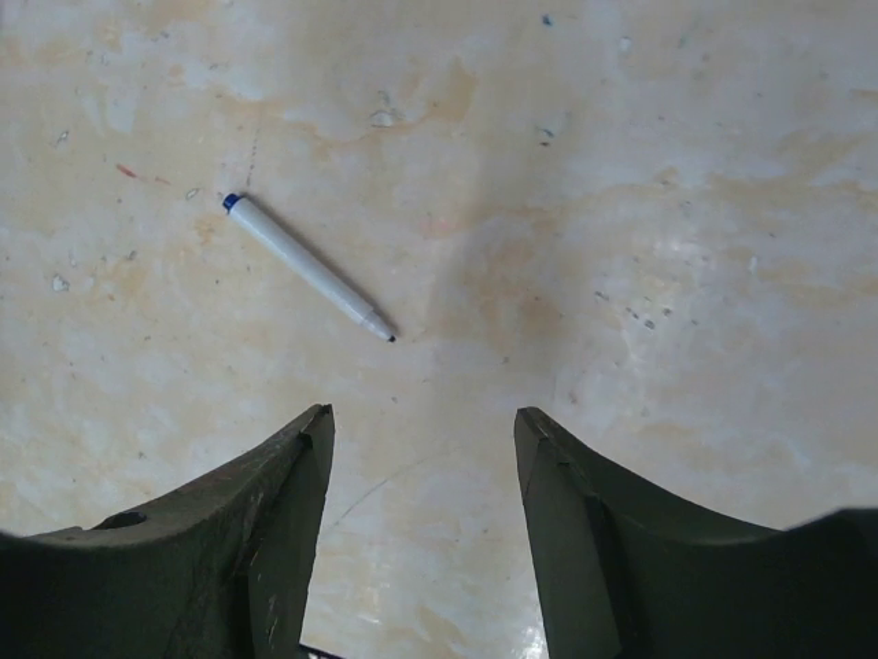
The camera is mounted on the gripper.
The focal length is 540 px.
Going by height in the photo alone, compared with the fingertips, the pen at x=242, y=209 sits higher.
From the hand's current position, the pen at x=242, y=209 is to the left.
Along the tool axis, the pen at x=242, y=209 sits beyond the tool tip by 8.9 centimetres.
